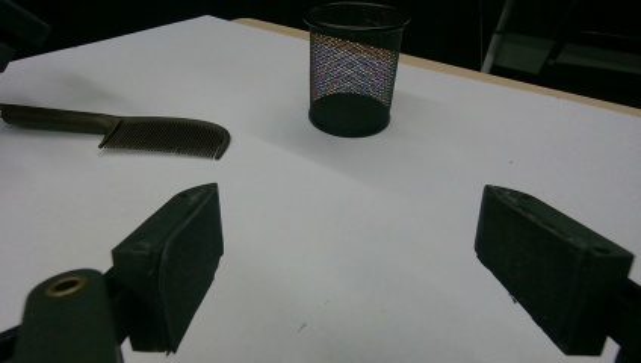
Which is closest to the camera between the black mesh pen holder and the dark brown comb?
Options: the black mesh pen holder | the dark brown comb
the black mesh pen holder
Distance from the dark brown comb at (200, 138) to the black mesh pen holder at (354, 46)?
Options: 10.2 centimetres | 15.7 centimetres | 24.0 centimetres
15.7 centimetres
